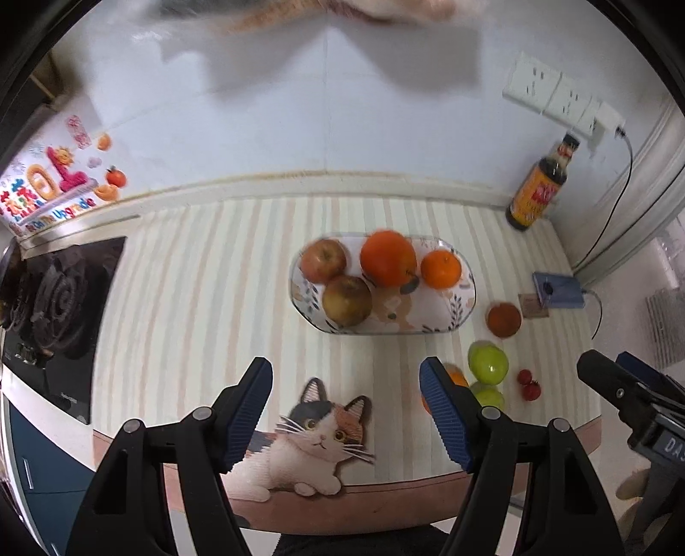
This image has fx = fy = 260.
- closer: the small orange seen at (x=441, y=268) or point (x=313, y=232): small orange seen at (x=441, y=268)
- point (x=519, y=102) depth from viewpoint (inches): 10
- closest to lens, point (x=212, y=226) or the oval patterned plate seen at (x=465, y=300): oval patterned plate seen at (x=465, y=300)
- farther item, point (x=287, y=290) vs point (x=356, y=313): point (x=287, y=290)
- point (x=498, y=330) depth estimate (inches): 13
- sensor-to-point (x=282, y=151) distance (inches): 15
- the small orange seen at (x=441, y=268) → the oval patterned plate seen at (x=465, y=300) length (inches): 3
